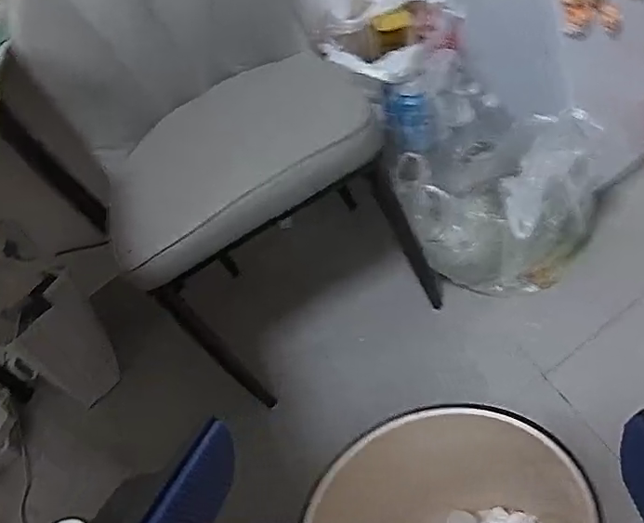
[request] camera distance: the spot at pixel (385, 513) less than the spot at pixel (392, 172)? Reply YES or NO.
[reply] YES
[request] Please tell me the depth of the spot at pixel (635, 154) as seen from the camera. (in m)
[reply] 0.993
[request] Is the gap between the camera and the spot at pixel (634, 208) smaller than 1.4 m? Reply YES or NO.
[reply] YES
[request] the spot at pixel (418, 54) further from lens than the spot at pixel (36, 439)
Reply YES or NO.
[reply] NO
